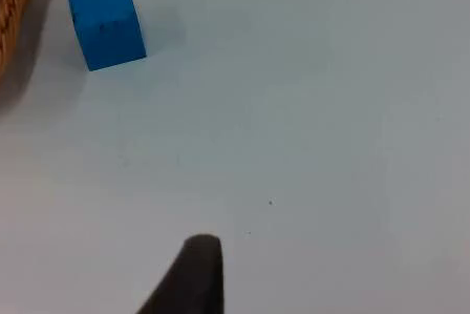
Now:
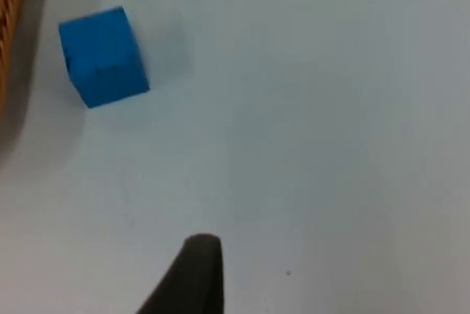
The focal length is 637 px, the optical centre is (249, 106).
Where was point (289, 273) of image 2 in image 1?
[273, 203]
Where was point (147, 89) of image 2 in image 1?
[144, 56]
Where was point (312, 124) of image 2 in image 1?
[296, 84]
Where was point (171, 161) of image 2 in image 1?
[165, 112]
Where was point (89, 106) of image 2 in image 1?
[91, 69]
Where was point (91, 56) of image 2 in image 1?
[97, 13]
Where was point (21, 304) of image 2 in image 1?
[17, 227]
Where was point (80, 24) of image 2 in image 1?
out of view
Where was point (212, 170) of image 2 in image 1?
[203, 120]
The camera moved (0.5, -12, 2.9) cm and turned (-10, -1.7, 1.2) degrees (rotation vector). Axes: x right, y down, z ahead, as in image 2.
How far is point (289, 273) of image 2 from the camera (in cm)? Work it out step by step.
In image 1: (273, 203)
Lens distortion: small
Corrected for the turn = (273, 203) rotated by (10, 1.7, -1.2) degrees = (292, 90)
Shift in y = 90 - 273 = -183 px
Pixels from centre = 90 - 106 = -16 px
Depth = (focal length * move down - pixels from centre * move ahead) / shift = (637 * (-12) - (-16) * 2.9) / (-183) = (-7644 - (-46.4)) / (-183) = -7597.6 / (-183) = 41.5 cm
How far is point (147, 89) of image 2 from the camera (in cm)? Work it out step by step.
In image 1: (144, 56)
Lens distortion: small
Corrected for the turn = (144, 56) rotated by (10, 1.7, -1.2) degrees = (158, -56)
Shift in y = -56 - 89 = -145 px
Pixels from centre = -56 - 106 = -162 px
Depth = (focal length * move down - pixels from centre * move ahead) / shift = (637 * (-12) - (-162) * 2.9) / (-145) = (-7644 - (-469.8)) / (-145) = -7174.2 / (-145) = 49.5 cm
